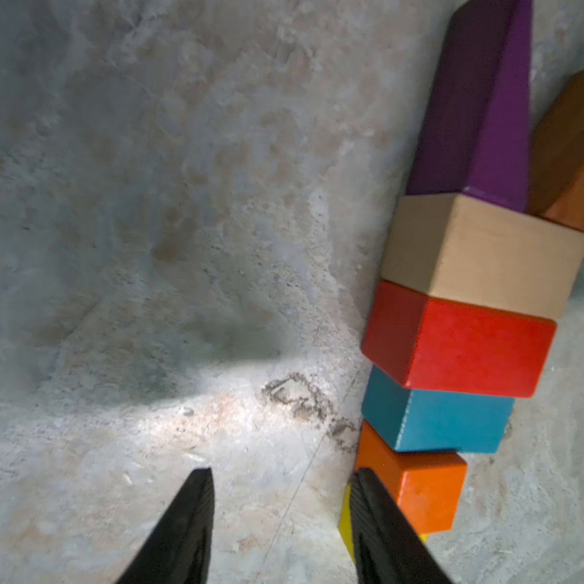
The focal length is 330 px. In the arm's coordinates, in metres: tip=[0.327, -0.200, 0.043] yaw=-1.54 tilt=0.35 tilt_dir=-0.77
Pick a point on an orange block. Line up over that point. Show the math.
Orange block: pixel (423, 477)
Going straight down, the gripper lands at: (257, 416)
Error right in the image ≈ 0.056 m
Error up in the image ≈ -0.017 m
Image right, in the arm's axes = (cos(yaw), sin(yaw)) = (cos(-1.54), sin(-1.54)) = (0.031, -1.000)
Image up, in the arm's axes = (-sin(yaw), cos(yaw)) = (1.000, 0.031)
Move = error right * image right + error up * image up = 0.056 * (0.031, -1.000) + (-0.017) * (1.000, 0.031) = (-0.015, -0.057) m
Target = tip + move = (0.327, -0.200) + (-0.015, -0.057) = (0.312, -0.257) m
Distance to move = sqrt((-0.015)^2 + (-0.057)^2) = 0.059 m
Lined up to begin with (within 0.02 m)? 0.059 >= 0.02, so no
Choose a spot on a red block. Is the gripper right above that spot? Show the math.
Red block: pixel (443, 345)
Going straight down, the gripper lands at: (257, 416)
Error right in the image ≈ 0.057 m
Error up in the image ≈ 0.031 m
Image right, in the arm's axes = (cos(yaw), sin(yaw)) = (cos(-1.54), sin(-1.54)) = (0.031, -1.000)
Image up, in the arm's axes = (-sin(yaw), cos(yaw)) = (1.000, 0.031)
Move = error right * image right + error up * image up = 0.057 * (0.031, -1.000) + 0.031 * (1.000, 0.031) = (0.033, -0.056) m
Target = tip + move = (0.327, -0.200) + (0.033, -0.056) = (0.360, -0.256) m
Distance to move = sqrt(0.033^2 + (-0.056)^2) = 0.065 m
Lined up (within 0.02 m)? 0.065 >= 0.02, so no
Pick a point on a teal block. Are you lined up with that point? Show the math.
Teal block: pixel (420, 420)
Going straight down, the gripper lands at: (257, 416)
Error right in the image ≈ 0.055 m
Error up in the image ≈ 0.003 m
Image right, in the arm's axes = (cos(yaw), sin(yaw)) = (cos(-1.54), sin(-1.54)) = (0.031, -1.000)
Image up, in the arm's axes = (-sin(yaw), cos(yaw)) = (1.000, 0.031)
Move = error right * image right + error up * image up = 0.055 * (0.031, -1.000) + 0.003 * (1.000, 0.031) = (0.005, -0.055) m
Target = tip + move = (0.327, -0.200) + (0.005, -0.055) = (0.332, -0.255) m
Distance to move = sqrt(0.005^2 + (-0.055)^2) = 0.055 m
Lined up (within 0.02 m)? 0.055 >= 0.02, so no
